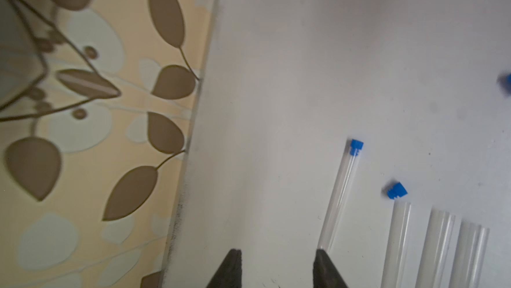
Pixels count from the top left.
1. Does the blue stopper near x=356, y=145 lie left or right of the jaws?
Right.
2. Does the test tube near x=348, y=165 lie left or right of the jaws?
Right.
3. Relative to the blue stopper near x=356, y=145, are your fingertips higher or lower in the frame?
Lower.
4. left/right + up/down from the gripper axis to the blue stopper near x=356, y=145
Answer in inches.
Right: 4.4in; down: 1.3in.
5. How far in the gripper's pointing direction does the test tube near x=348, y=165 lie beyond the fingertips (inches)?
7.1in.
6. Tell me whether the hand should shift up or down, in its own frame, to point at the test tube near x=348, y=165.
Down.
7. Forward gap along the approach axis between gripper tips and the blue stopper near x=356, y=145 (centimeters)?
18.8cm.
